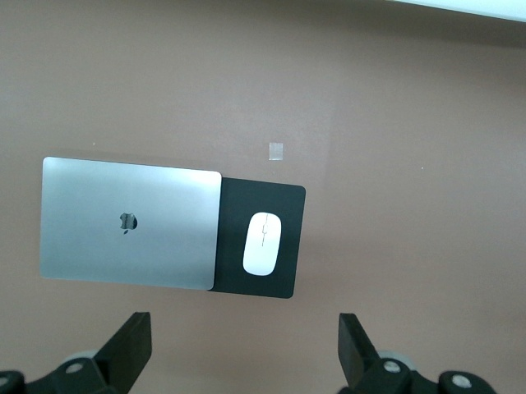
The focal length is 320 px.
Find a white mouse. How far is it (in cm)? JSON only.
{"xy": [264, 235], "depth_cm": 56.6}
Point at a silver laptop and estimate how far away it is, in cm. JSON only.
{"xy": [125, 223], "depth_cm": 55.0}
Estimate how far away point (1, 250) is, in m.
0.556
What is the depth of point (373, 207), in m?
0.572
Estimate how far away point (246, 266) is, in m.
0.570
